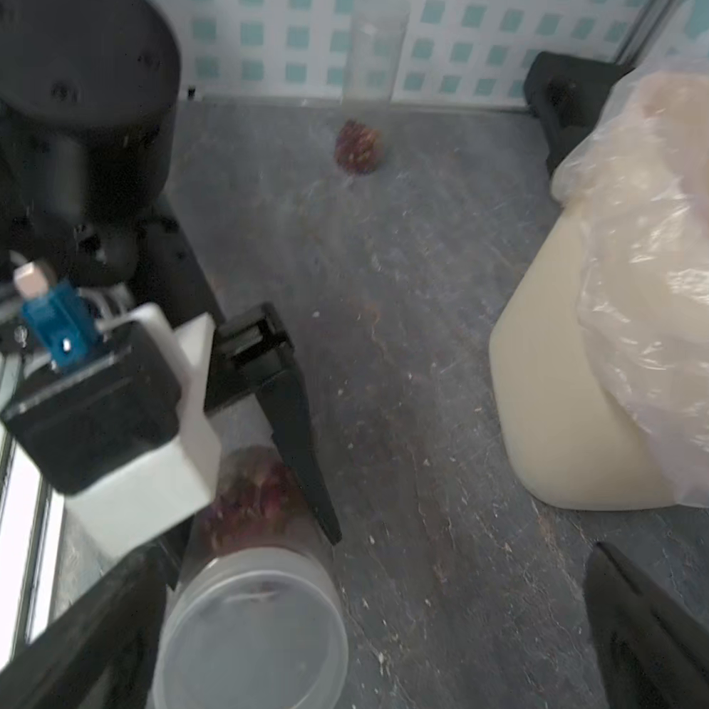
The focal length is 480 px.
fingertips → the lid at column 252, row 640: 2.6 in.
